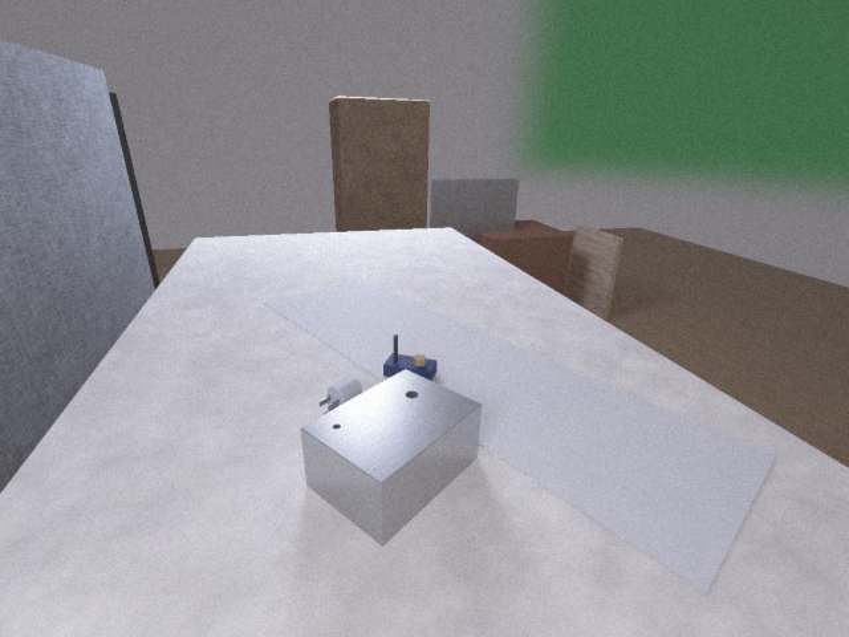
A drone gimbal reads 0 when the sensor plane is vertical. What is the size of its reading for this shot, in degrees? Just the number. 23
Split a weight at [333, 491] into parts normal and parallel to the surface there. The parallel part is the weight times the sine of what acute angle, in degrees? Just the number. 90
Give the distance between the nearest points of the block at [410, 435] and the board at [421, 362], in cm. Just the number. 7.3
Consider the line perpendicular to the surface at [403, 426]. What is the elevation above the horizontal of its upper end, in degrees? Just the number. 90
